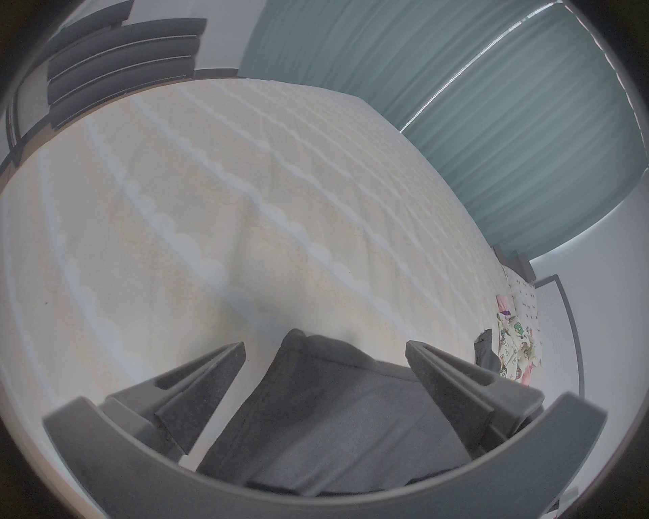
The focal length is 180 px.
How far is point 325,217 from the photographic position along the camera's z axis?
19.0 cm

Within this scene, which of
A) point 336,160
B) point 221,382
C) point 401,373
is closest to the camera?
point 221,382

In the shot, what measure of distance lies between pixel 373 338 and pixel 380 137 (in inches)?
23.72

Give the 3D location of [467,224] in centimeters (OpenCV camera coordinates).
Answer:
(70.5, -17.4, 70.1)

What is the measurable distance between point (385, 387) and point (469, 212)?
5.602 feet

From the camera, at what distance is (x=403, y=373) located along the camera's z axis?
147 millimetres

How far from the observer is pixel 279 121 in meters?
0.242

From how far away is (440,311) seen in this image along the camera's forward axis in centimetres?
24.2

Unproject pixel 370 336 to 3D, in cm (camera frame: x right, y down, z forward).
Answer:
(4.4, 7.3, 15.6)

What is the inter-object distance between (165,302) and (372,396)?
169mm

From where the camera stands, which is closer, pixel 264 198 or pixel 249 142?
pixel 264 198

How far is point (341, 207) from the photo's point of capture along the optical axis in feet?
0.696

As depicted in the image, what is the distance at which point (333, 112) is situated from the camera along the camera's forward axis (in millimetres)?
384

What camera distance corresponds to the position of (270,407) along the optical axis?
3.41 inches

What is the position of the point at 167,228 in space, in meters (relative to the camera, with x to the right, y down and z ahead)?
(-0.116, -0.023, 0.102)

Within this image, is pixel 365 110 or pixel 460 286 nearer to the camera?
pixel 460 286

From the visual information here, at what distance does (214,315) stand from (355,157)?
0.336 metres

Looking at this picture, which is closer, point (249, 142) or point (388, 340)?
point (388, 340)

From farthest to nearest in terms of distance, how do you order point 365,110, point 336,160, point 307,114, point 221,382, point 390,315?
point 365,110 → point 307,114 → point 336,160 → point 390,315 → point 221,382

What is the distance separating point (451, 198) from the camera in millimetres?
706

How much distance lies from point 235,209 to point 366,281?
0.476ft

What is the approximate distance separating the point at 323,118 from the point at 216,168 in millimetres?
316

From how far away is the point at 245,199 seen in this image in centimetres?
14.8
